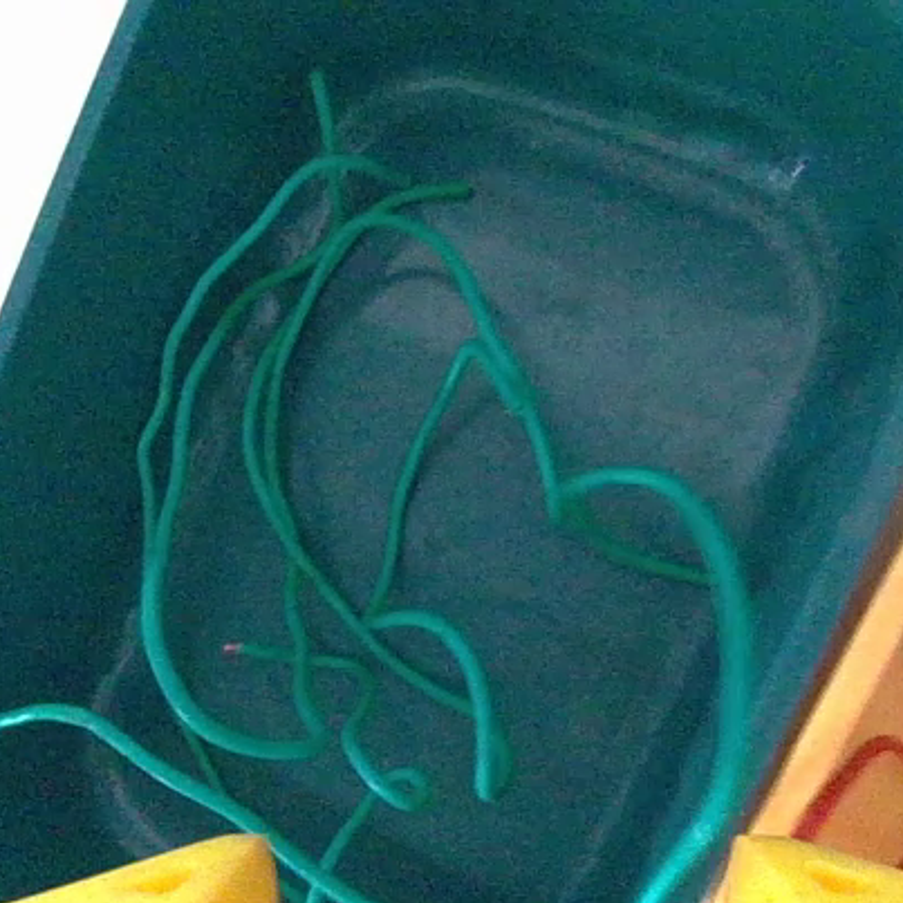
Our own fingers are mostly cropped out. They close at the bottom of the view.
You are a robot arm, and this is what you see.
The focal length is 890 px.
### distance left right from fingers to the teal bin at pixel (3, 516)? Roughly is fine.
Left by 10 cm.

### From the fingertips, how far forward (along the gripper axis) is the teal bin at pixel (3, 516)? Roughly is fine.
About 10 cm.

